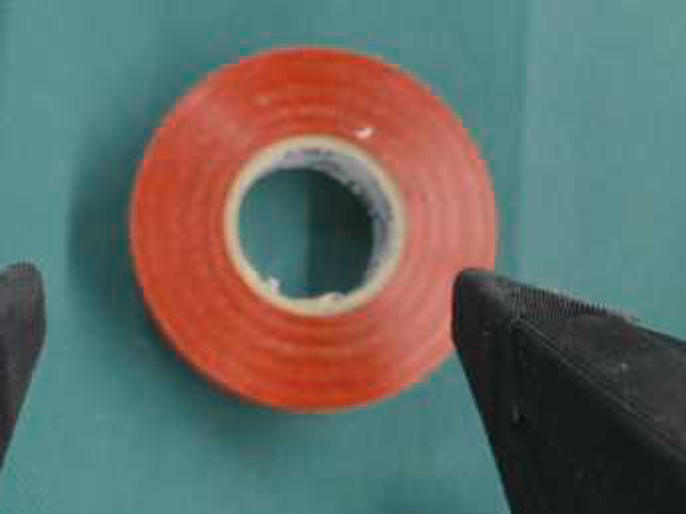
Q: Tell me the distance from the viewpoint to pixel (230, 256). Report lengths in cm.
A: roughly 24.8 centimeters
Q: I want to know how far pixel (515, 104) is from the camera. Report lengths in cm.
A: roughly 28.5 centimeters
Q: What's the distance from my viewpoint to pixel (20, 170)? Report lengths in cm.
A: roughly 25.9 centimeters
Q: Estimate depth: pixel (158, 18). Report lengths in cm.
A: roughly 27.1 centimeters
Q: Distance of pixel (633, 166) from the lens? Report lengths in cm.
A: roughly 28.8 centimeters
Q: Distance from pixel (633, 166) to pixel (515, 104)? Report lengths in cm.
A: roughly 3.0 centimeters
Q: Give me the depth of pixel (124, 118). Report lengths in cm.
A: roughly 26.6 centimeters
